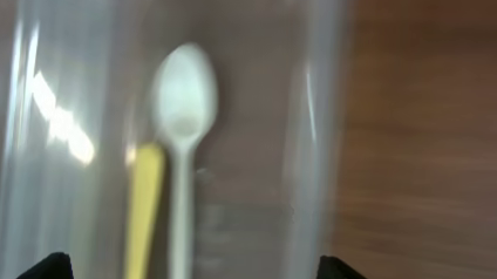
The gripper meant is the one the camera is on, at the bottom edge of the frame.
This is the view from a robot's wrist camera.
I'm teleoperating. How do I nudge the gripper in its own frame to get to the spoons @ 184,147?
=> 0.7 cm to the left / 4.3 cm down / 15.5 cm forward
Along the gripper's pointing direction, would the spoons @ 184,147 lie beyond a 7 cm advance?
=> Yes
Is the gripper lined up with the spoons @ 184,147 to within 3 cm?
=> No
